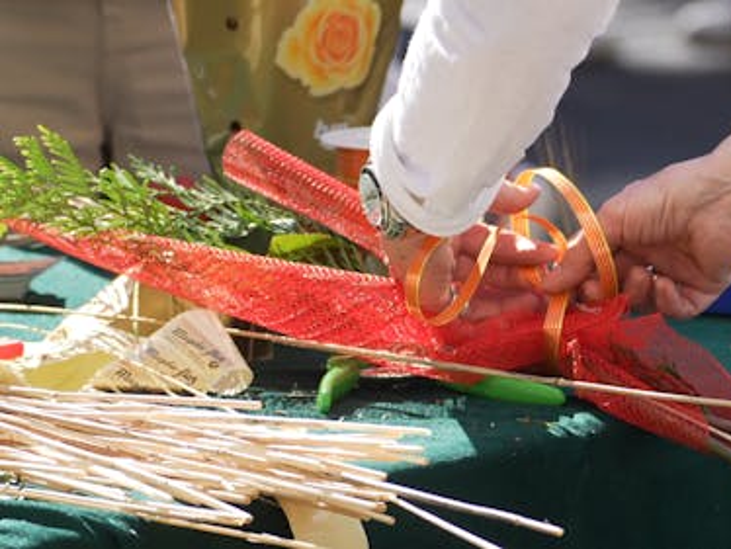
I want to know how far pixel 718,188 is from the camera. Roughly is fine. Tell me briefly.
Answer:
Its depth is about 1.7 m.
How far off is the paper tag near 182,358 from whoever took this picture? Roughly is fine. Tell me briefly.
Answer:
Roughly 1.6 m.
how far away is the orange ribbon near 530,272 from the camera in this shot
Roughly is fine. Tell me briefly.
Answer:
I'd say 1.7 m.
